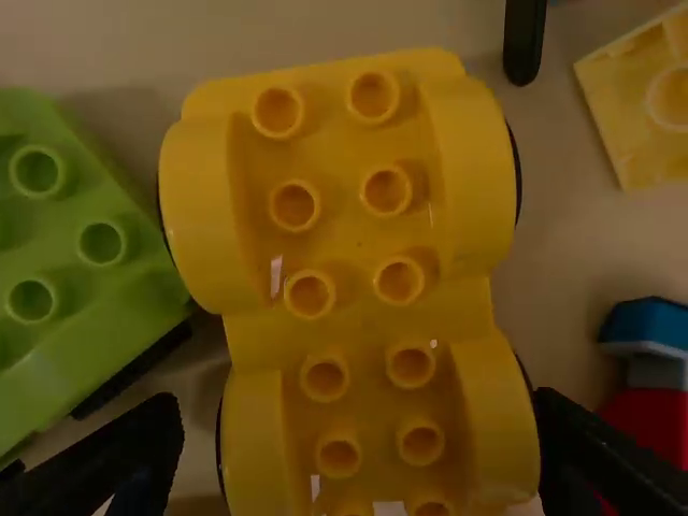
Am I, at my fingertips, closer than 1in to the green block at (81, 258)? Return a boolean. False
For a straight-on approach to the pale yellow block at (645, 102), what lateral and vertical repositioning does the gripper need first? Right by 2.5in, up by 2.5in
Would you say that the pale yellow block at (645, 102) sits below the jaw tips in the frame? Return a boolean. False
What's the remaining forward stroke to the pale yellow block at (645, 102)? About 1.0in
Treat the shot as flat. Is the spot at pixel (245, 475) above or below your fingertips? Below
